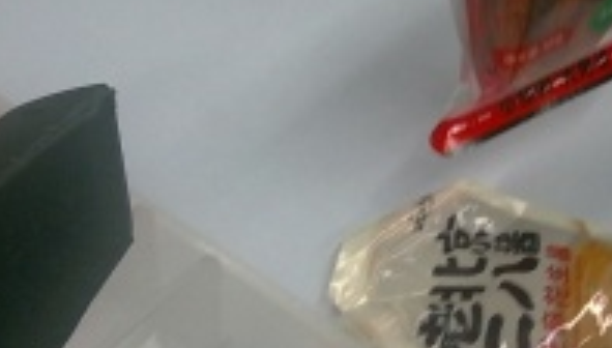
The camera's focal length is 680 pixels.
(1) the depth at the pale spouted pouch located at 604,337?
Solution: 0.207 m.
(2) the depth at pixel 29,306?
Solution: 0.077 m.
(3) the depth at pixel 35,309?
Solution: 0.078 m.
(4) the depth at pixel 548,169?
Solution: 0.276 m.
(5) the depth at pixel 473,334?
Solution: 0.209 m.
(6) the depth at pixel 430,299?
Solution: 0.222 m.
